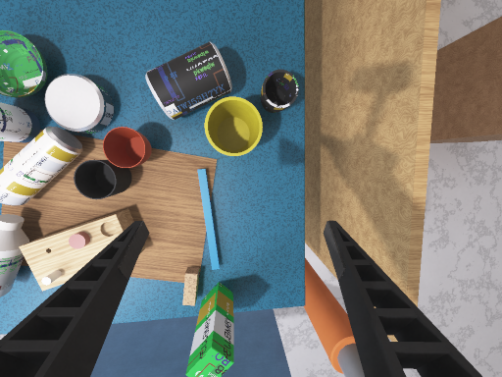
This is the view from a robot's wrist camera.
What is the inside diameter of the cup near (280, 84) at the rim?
About 4.8 cm
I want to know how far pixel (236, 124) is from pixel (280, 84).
About 9.8 cm
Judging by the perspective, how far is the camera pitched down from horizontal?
About 81 degrees
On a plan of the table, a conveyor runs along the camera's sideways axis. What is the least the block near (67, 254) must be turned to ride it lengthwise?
About 18 degrees
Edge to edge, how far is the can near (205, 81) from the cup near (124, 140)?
About 4.8 cm
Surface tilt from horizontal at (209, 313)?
About 90 degrees
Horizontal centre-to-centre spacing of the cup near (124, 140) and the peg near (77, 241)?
About 16.5 cm
